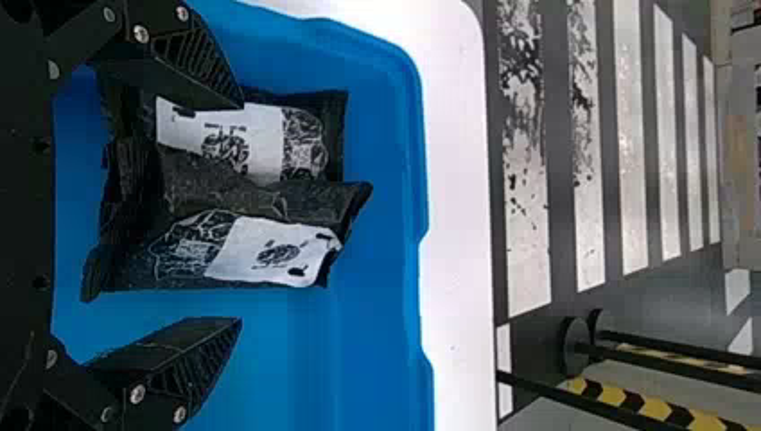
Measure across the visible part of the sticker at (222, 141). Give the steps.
Actual size ≈ 9.4 cm
Edges: (157, 137), (326, 149)
Size in the image = √((326 − 157)² + (149 − 137)²) = 169 px
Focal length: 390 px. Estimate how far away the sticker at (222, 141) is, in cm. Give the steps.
Depth = focal length × actual size ÷ size in the image = 390 × 9.4 ÷ 169 = 21.7 cm
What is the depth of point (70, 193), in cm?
19.2
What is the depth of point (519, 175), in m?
1.87
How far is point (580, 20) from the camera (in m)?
2.36
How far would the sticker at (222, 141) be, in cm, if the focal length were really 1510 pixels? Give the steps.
Depth = focal length × actual size ÷ size in the image = 1510 × 9.4 ÷ 169 = 84.0 cm
